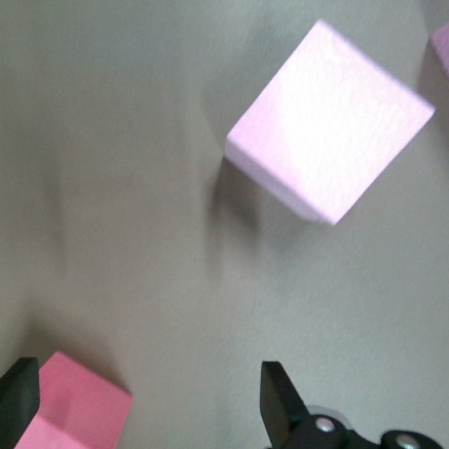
To bring the tool in line with the pink block at <327, 122>, nudge it right.
In the wrist camera image, the vertical offset of the pink block at <327, 122> from the gripper's pointing line is 11.0 cm up.
